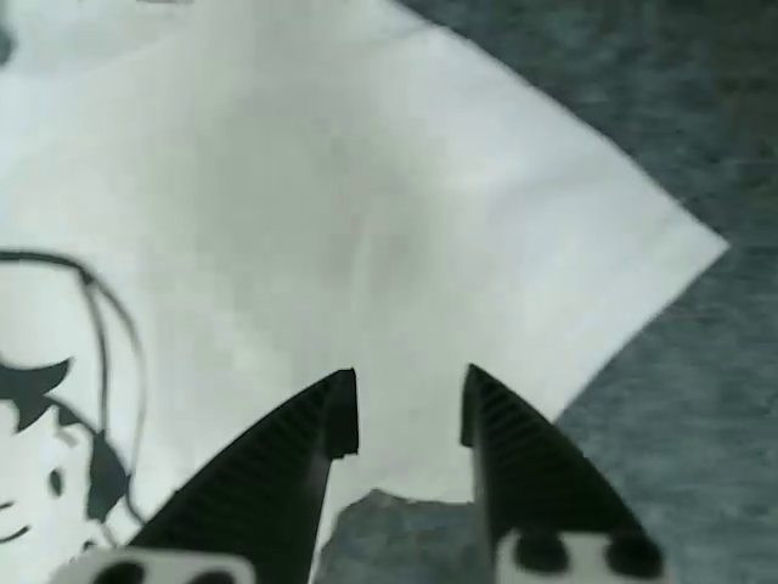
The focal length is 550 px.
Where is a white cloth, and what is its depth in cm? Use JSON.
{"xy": [309, 187], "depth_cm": 17.7}
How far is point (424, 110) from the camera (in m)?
0.168
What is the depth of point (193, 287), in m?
0.189
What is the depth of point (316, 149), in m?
0.175
